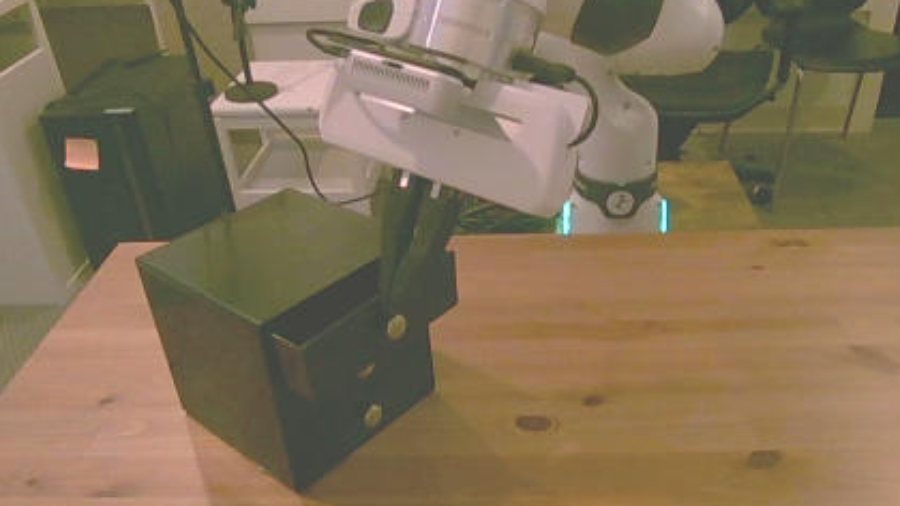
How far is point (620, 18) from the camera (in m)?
0.60
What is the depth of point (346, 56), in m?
0.59
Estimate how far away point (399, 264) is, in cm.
58.5
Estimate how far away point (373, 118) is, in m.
0.59
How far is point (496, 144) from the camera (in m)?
0.54
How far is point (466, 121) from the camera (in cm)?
55.2
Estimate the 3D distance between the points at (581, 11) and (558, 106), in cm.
13.0
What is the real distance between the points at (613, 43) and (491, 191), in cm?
17.1
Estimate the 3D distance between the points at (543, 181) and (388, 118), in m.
0.13
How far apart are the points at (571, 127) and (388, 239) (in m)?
0.15
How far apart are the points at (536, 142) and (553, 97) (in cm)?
3.0
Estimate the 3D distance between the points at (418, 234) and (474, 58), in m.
0.12
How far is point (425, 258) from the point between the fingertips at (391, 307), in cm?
4.6
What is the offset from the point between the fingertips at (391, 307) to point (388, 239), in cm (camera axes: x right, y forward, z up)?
0.0, -1.2, 4.8
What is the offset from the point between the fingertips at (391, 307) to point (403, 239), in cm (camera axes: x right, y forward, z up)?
1.1, -1.9, 4.8
